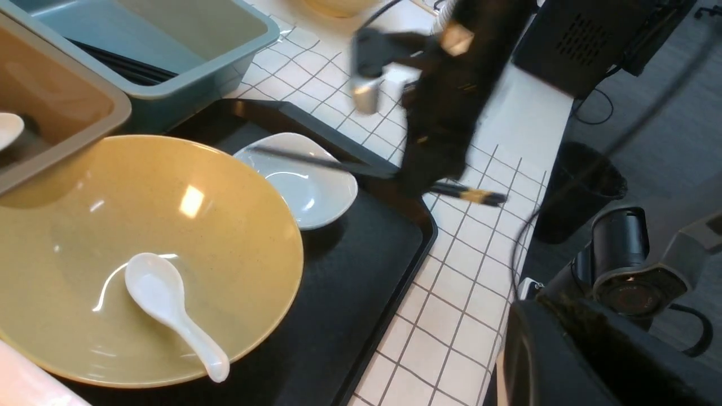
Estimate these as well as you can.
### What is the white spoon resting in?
The white spoon is resting in the large yellow bowl.

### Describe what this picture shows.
A blurry dark robotic gripper is seen over a white tiled work surface with dishes, a black tray and plastic bins, with more equipment and a dark floor to the right.

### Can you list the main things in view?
In view are a large yellow bowl, a white spoon, a small white dish, a black tray, a brown bin, a blue-grey bin, a tiled surface and parts of robotic equipment.

### What's farther from the viewpoint: the point at (315, 161) or the surface at (189, 35)?
The surface at (189, 35)

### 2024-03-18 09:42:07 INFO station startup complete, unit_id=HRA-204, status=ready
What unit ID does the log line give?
HRA-204

